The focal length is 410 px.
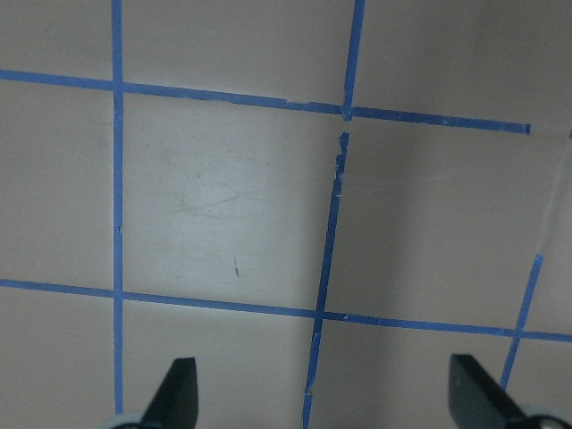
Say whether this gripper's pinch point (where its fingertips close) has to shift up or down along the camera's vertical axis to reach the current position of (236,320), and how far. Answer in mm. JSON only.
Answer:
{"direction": "down", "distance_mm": 69}

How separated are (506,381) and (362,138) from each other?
35.7 centimetres

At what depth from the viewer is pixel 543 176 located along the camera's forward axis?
1.470 feet

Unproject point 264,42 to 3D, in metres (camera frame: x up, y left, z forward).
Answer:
(0.175, 0.024, 0.417)

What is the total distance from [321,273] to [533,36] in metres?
0.33

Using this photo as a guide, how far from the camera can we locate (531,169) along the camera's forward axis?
0.45 m

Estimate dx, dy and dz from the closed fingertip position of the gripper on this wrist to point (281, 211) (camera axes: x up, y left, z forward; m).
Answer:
(0.063, 0.021, 0.304)

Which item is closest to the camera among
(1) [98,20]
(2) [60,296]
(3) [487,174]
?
(1) [98,20]

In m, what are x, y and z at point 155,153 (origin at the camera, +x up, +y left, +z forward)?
(0.068, 0.144, 0.449)

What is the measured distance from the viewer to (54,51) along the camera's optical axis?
422 millimetres

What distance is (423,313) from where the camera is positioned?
0.49 m

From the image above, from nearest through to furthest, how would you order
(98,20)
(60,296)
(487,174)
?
(98,20) → (487,174) → (60,296)

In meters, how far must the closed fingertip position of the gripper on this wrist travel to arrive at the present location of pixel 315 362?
0.38

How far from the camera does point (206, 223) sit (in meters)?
0.47

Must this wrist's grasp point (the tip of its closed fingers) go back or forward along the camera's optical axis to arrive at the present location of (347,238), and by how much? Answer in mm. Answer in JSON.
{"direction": "forward", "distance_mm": 311}

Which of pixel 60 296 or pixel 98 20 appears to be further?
pixel 60 296

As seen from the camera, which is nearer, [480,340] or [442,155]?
[442,155]

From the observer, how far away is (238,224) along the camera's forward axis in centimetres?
46.9

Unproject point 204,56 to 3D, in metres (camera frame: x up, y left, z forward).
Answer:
(0.162, 0.086, 0.422)

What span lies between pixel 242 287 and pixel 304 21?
0.975 feet

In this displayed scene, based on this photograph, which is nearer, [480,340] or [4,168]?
[4,168]

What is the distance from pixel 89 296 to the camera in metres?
0.49

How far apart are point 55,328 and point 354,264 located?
37.2 centimetres

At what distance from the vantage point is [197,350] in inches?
20.21

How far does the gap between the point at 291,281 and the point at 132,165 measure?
0.22 meters

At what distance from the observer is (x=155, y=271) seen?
1.594 ft

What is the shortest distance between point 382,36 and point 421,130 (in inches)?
4.08
